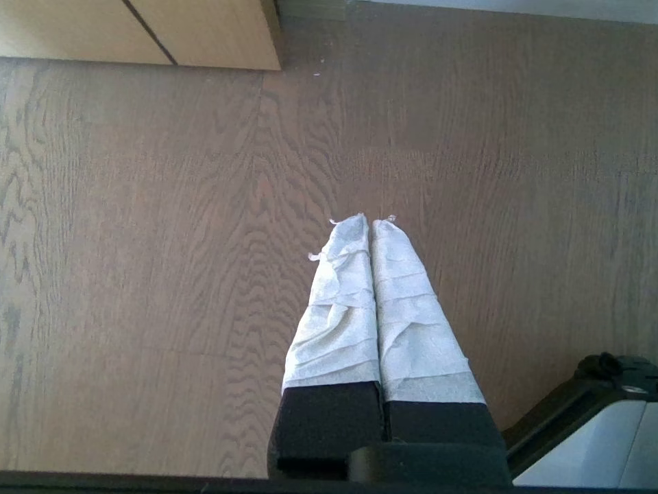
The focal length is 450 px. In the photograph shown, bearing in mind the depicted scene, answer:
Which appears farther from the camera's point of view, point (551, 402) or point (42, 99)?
point (42, 99)

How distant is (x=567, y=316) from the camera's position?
0.66m

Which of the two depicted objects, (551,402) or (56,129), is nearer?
(551,402)

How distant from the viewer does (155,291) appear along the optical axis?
0.68 meters

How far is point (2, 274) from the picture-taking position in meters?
0.69

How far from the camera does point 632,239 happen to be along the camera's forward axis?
0.67m

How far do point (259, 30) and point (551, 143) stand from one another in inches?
17.96

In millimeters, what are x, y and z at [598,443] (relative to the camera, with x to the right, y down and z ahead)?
(301, 219, 498)

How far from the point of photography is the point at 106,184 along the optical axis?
692 millimetres

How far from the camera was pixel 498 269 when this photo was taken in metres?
0.67

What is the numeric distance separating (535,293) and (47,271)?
0.74 metres

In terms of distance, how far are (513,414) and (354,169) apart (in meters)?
0.43

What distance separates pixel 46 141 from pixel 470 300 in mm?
702

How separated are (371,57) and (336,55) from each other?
0.05 meters

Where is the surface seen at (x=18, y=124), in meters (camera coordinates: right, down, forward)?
(-0.495, -0.195, 0.703)

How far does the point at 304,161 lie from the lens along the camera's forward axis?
69.1 cm

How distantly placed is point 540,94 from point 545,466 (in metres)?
0.52

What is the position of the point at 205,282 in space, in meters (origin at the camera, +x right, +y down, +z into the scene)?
(-0.187, 0.054, 0.676)

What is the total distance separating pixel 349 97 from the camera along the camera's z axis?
697mm

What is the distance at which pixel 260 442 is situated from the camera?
2.138ft

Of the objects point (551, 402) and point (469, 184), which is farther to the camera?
point (469, 184)
